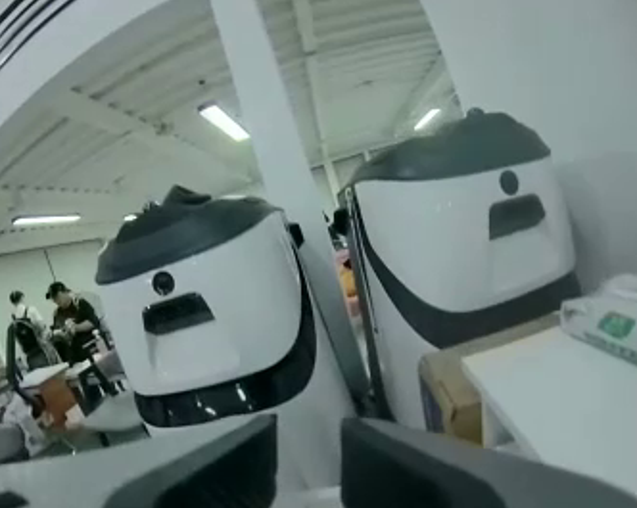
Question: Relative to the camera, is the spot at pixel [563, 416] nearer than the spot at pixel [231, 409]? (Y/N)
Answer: Y.

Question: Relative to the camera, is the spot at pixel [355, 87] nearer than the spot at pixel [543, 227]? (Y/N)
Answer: N.

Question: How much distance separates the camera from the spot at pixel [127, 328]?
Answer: 583 millimetres.

